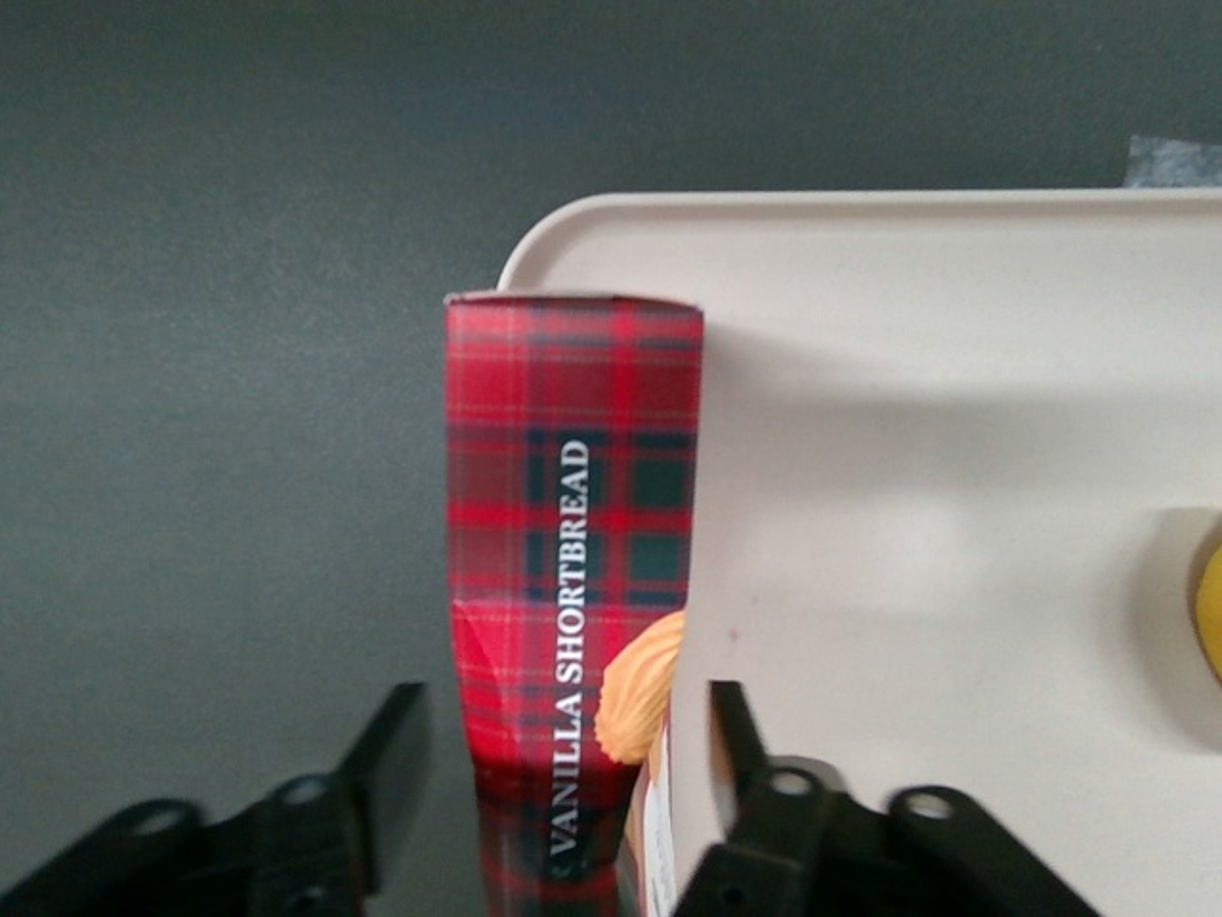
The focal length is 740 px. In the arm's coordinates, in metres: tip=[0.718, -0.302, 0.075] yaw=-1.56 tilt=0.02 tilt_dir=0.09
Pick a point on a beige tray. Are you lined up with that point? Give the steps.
Beige tray: at (917, 421)
Spot straight below the gripper: (561, 705)
Offset right in the image ≈ 0.104 m
Offset up in the image ≈ 0.057 m
Image right, in the arm's axes = (cos(yaw), sin(yaw)) = (cos(-1.56), sin(-1.56)) = (0.011, -1.000)
Image up, in the arm's axes = (-sin(yaw), cos(yaw)) = (1.000, 0.011)
Move = offset right × image right + offset up × image up = 0.104 × (0.011, -1.000) + 0.057 × (1.000, 0.011) = (0.058, -0.103) m
Target = tip + move = (0.718, -0.302) + (0.058, -0.103) = (0.776, -0.405) m
Distance to move = √(0.058² + (-0.103)²) = 0.118 m
Lined up (within 0.02 m)? 0.118 ≥ 0.02, so no
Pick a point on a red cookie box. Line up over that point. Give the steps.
Red cookie box: at (573, 574)
Spot straight below the gripper: (561, 705)
Offset right in the image ≈ 0.006 m
Offset up in the image ≈ 0.042 m
Image right, in the arm's axes = (cos(yaw), sin(yaw)) = (cos(-1.56), sin(-1.56)) = (0.011, -1.000)
Image up, in the arm's axes = (-sin(yaw), cos(yaw)) = (1.000, 0.011)
Move = offset right × image right + offset up × image up = 0.006 × (0.011, -1.000) + 0.042 × (1.000, 0.011) = (0.042, -0.006) m
Target = tip + move = (0.718, -0.302) + (0.042, -0.006) = (0.760, -0.308) m
Distance to move = √(0.042² + (-0.006)²) = 0.042 m
Lined up before moving (within 0.02 m)? 0.042 ≥ 0.02, so no
